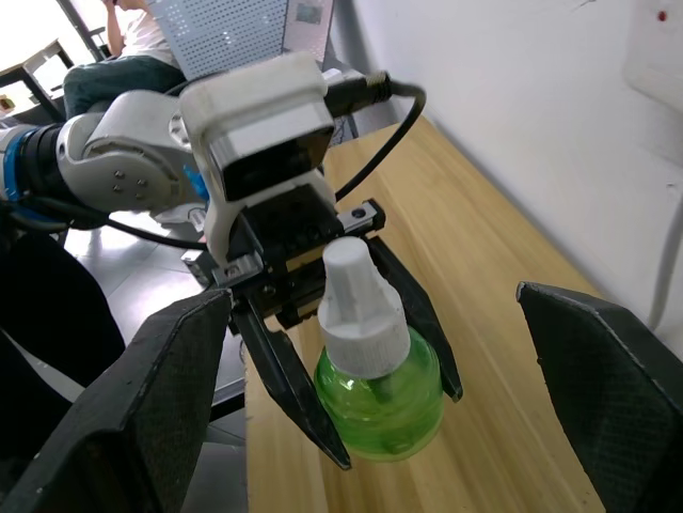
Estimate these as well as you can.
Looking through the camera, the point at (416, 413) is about 13.5 cm away.
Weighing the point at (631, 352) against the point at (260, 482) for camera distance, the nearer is the point at (631, 352).
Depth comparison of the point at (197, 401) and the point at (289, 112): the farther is the point at (289, 112).
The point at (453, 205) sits 46.8 cm from the camera.
